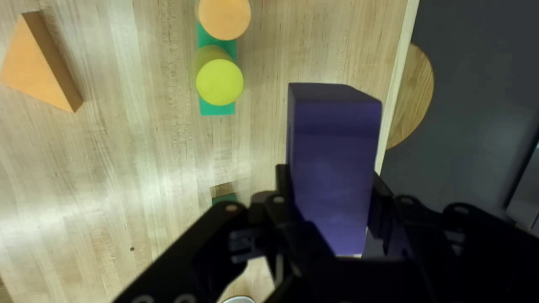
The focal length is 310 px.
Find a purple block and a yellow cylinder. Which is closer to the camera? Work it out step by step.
Purple block: at (334, 168), depth ≈ 14.5 cm
Yellow cylinder: at (220, 81), depth ≈ 24.7 cm
Comparison: 14.5 < 24.7
Answer: purple block
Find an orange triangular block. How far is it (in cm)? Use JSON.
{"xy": [37, 63], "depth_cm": 31.2}
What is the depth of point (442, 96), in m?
1.714
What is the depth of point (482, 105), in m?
1.837
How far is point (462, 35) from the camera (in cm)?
158.3
